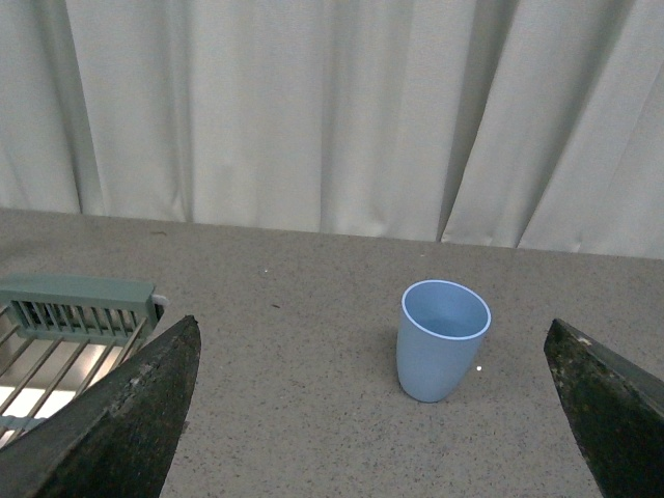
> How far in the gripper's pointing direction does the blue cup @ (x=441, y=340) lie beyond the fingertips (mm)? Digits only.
183
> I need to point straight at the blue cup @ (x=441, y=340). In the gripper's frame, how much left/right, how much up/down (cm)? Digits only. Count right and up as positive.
8.2, -16.2
